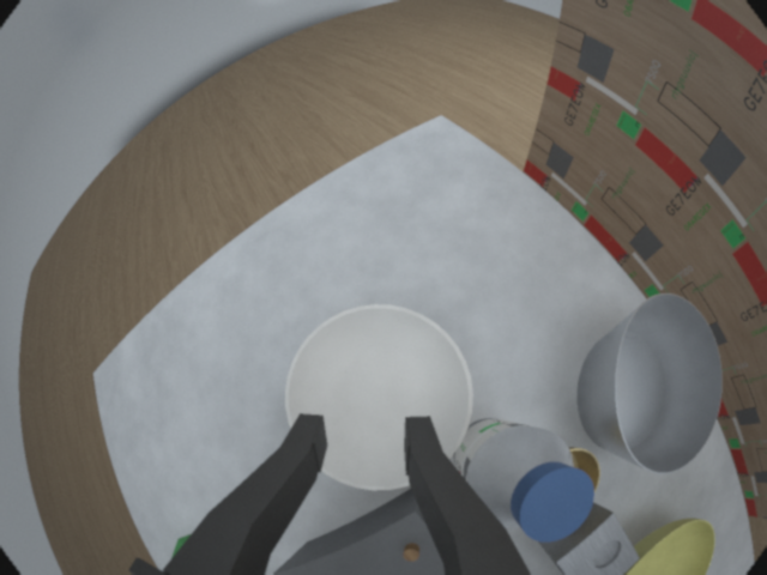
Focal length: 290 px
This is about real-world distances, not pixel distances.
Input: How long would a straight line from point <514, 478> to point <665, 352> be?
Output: 23.0 cm.
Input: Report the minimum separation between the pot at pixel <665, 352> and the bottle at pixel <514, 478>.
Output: 4.8 cm.
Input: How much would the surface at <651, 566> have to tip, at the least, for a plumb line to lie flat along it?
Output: 90°.
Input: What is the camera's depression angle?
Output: 66°.
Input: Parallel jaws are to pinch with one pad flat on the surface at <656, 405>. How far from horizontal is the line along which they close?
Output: 89°.
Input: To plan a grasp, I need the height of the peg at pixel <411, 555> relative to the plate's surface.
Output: 0.9 cm.
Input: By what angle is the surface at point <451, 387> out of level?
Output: 44°.
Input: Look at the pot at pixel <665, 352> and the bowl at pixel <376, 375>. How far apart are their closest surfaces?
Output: 9.2 cm.
